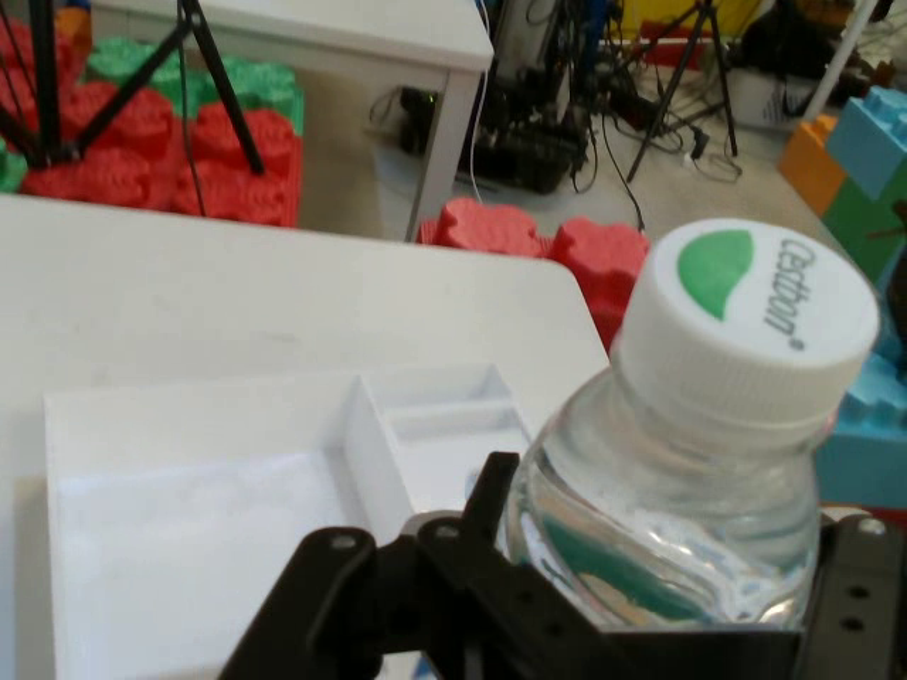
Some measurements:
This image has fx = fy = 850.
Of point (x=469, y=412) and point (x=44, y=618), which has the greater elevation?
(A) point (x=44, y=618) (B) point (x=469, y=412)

B

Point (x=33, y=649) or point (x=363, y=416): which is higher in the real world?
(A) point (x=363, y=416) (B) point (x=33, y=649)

A

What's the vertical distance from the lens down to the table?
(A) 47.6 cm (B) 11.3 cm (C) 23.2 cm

A

